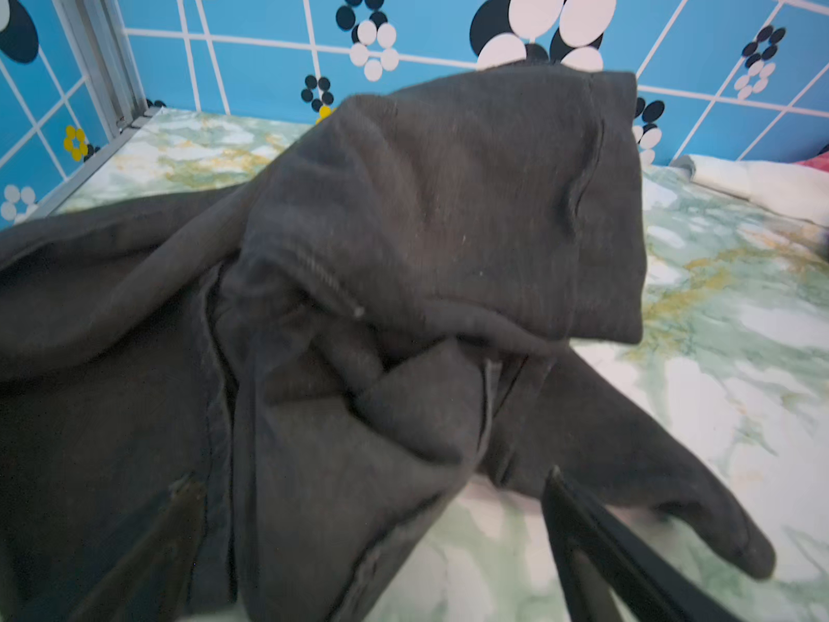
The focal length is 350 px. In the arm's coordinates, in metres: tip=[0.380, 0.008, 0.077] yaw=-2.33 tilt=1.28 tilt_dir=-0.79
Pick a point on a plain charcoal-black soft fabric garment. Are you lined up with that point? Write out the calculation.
Plain charcoal-black soft fabric garment: at (132, 322)
Going straight down, the gripper lands at: (346, 551)
Error right in the picture: about -0.107 m
Error up in the picture: about 0.076 m
Picture right, in the arm's axes = (cos(yaw), sin(yaw)) = (cos(-2.33), sin(-2.33)) = (-0.688, -0.725)
Picture up, in the arm's axes = (-sin(yaw), cos(yaw)) = (0.725, -0.688)
Move = error right * picture right + error up * picture up = -0.107 * (-0.688, -0.725) + 0.076 * (0.725, -0.688) = (0.129, 0.025) m
Target = tip + move = (0.380, 0.008) + (0.129, 0.025) = (0.509, 0.033) m
Distance to move = sqrt(0.129^2 + 0.025^2) = 0.131 m
Lined up (within 0.02 m)? 0.131 >= 0.02, so no
